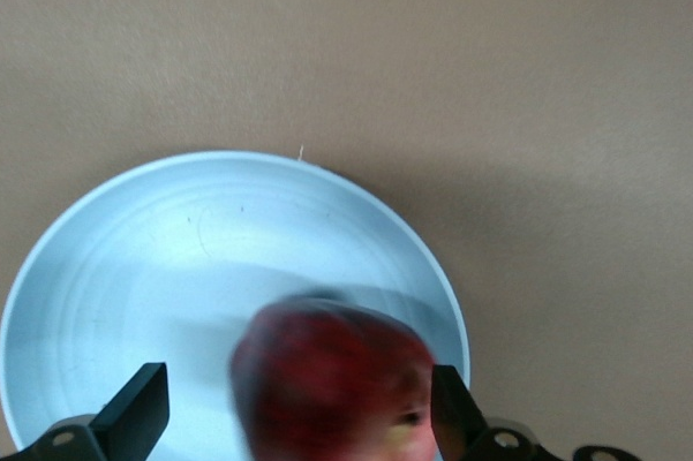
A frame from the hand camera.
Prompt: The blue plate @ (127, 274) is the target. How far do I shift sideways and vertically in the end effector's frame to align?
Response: left 7.6 centimeters, up 3.7 centimeters

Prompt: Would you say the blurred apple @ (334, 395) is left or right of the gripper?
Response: right

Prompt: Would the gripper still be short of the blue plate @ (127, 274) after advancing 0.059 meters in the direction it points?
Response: no

